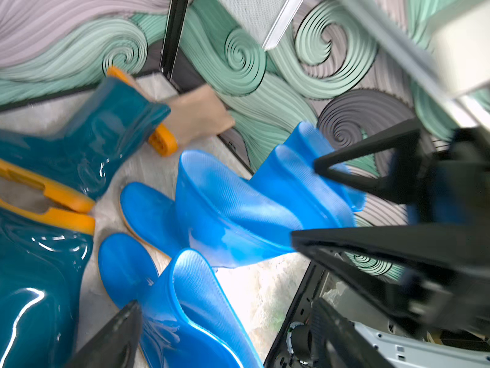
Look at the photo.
Question: If you want to line up with the back teal boot at pixel (7, 323), is it a left or a right move?
Answer: left

Question: State the gripper-frame displacement from the fingertips to the blue boot at pixel (201, 338).
Answer: left: 2.0 cm, then down: 8.3 cm, then forward: 3.2 cm

Question: How much up or down, in end-effector terms, separates the jaws' aim from the back teal boot at pixel (7, 323)?
Answer: down: 16.7 cm

Question: how far forward must the claw go to be level with the back teal boot at pixel (7, 323)
Answer: 9.4 cm

